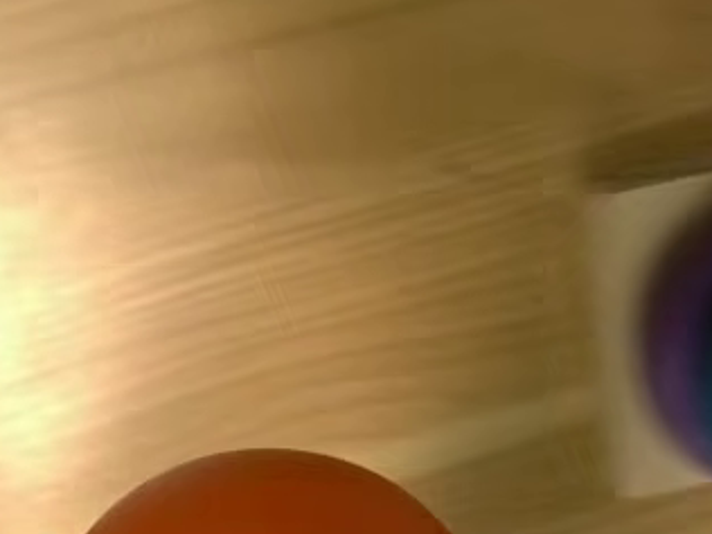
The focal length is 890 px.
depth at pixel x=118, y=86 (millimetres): 202
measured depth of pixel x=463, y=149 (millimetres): 221
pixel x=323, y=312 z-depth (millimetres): 228
